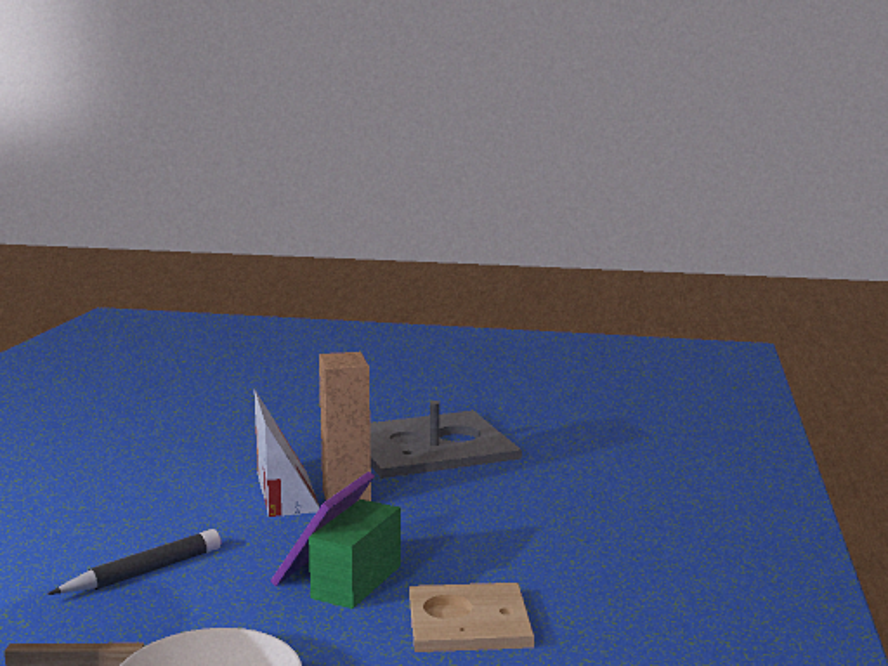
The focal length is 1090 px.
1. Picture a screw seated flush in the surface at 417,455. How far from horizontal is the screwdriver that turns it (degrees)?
89
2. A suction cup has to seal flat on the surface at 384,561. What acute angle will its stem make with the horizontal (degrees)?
0
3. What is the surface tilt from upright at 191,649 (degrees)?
28
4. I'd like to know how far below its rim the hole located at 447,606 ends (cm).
0.7
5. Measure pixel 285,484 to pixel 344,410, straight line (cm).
7.2
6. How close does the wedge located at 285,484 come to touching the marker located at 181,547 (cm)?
5.8
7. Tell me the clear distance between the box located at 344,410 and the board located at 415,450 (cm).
2.2
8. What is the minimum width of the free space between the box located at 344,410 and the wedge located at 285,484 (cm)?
0.6
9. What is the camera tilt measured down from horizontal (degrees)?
15
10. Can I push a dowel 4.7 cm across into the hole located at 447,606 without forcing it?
Nope
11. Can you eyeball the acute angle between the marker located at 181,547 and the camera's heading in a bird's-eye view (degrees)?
48
